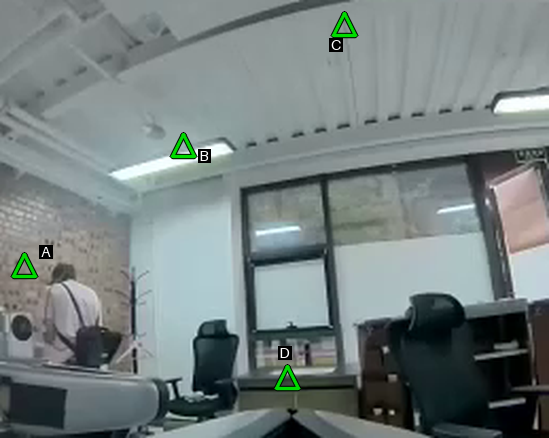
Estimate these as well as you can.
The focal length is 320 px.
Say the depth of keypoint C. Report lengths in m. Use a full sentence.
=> Measured from the camera, keypoint C is 1.98 m away.
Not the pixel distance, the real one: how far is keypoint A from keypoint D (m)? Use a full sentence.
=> Going straight from keypoint A to keypoint D covers 2.42 m.
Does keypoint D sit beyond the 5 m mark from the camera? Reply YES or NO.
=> NO.
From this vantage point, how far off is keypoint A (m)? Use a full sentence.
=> The distance from the camera to keypoint A is 2.41 m.
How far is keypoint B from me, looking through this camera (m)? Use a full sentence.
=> Keypoint B is at a depth of 3.27 m.
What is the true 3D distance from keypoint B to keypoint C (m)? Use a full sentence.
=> The segment joining keypoint B and keypoint C has a length of 1.96 m.
